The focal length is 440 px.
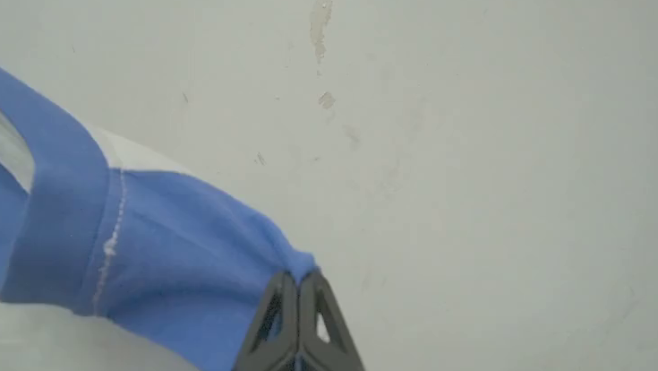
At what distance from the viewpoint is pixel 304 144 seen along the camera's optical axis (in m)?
0.48

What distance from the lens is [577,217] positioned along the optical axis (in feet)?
1.33

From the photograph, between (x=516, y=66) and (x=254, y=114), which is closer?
(x=516, y=66)

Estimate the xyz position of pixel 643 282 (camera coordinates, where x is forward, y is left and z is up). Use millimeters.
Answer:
(389, -273, -85)

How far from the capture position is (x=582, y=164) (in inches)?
15.96

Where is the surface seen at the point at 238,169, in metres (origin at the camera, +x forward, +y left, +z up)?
(0.498, 0.102, 0.017)

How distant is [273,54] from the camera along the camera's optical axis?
0.48 m

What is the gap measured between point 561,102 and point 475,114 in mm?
72

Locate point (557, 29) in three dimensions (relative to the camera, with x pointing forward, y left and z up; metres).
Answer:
(0.416, -0.202, 0.138)

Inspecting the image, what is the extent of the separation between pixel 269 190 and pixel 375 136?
0.13 metres

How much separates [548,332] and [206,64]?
0.45m

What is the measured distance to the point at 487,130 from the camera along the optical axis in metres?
0.43

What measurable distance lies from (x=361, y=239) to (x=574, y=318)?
0.21 metres

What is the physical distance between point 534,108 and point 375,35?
0.546ft

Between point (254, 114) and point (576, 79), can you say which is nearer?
point (576, 79)

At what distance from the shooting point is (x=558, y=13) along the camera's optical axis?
1.365 feet

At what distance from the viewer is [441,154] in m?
0.44

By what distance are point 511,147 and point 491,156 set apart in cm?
1.9

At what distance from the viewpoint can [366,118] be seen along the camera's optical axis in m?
0.46

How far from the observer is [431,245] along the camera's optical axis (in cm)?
44.8
